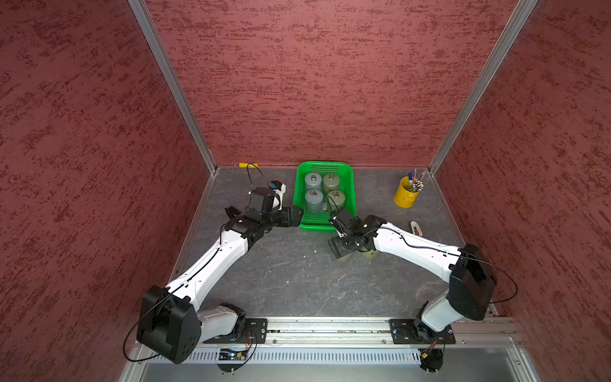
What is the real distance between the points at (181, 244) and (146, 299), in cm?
65.1
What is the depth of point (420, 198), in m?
1.110
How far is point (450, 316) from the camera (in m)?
0.554
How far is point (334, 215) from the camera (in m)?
0.658
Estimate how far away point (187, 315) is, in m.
0.393
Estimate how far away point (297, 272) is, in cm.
88.3
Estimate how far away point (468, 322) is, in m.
0.790
